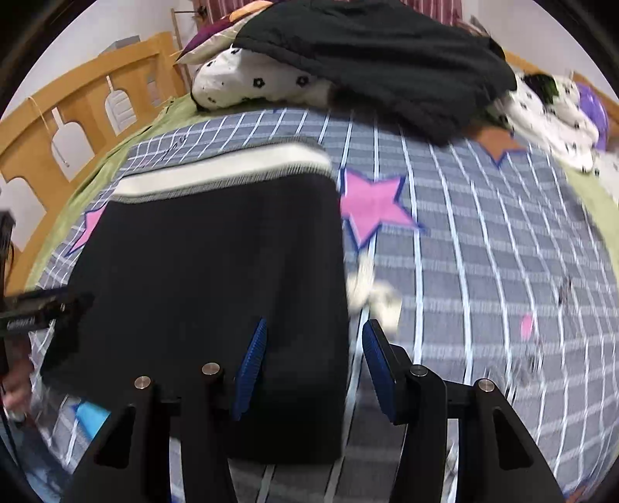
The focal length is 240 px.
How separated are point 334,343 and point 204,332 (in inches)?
3.01

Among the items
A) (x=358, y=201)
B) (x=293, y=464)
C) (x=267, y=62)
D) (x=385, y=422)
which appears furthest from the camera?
(x=267, y=62)

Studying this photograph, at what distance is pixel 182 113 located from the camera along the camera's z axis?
59.7 cm

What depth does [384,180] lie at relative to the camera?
0.259 meters

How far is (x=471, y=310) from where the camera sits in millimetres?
162

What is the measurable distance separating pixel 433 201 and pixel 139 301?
11.67 inches

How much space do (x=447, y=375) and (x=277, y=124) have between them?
1.403 ft

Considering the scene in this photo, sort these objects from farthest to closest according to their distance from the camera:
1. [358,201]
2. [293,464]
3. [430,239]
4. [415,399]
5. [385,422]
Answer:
[358,201] > [430,239] > [385,422] > [293,464] > [415,399]

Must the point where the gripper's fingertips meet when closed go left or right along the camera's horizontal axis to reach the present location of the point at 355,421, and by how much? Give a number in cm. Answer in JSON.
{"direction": "right", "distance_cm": 2.5}

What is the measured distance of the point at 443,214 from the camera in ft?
0.734

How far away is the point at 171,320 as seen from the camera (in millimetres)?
134

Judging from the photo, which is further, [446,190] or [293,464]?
[446,190]

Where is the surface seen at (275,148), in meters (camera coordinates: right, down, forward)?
(-0.033, -0.098, 0.185)

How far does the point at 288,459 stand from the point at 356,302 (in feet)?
0.383

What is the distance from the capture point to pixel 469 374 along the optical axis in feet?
0.438

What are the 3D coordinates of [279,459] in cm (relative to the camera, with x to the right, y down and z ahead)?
(-1.9, 10.8, 9.9)

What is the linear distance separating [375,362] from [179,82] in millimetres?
1210

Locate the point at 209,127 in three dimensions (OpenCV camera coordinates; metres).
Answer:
(-0.213, -0.279, 0.395)

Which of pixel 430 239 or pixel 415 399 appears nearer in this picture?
pixel 415 399

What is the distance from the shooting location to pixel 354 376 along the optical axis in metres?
0.145

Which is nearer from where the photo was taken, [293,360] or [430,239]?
[293,360]

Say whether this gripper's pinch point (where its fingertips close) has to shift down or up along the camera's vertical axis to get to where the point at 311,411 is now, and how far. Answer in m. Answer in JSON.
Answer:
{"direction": "down", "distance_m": 0.037}

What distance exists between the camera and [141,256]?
0.549 ft

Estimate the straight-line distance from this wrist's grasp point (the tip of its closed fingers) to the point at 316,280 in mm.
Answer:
27

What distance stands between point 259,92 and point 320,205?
42.9cm

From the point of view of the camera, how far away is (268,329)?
0.394ft

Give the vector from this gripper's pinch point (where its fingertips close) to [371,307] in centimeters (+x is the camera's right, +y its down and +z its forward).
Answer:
(4.1, -0.5, 3.8)
